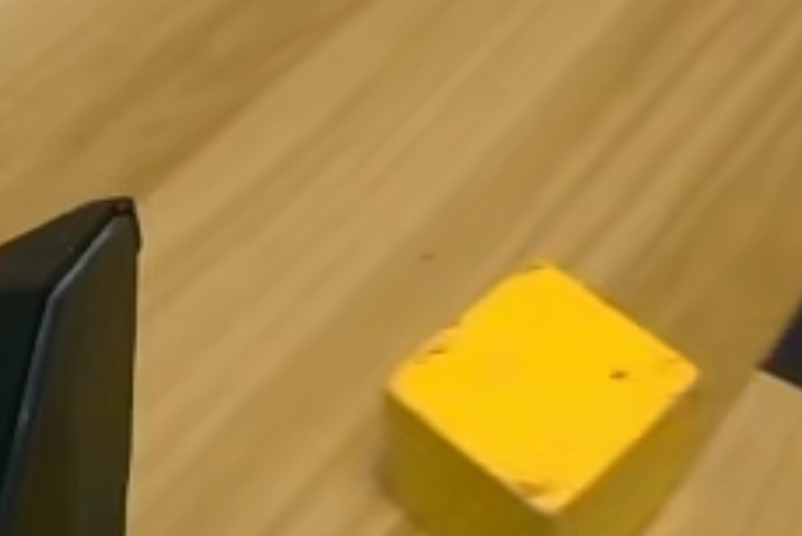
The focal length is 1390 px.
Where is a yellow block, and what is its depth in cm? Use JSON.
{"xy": [541, 439], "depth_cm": 22.4}
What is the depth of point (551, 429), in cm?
22.6
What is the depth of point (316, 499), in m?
0.263
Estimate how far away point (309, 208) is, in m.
0.315
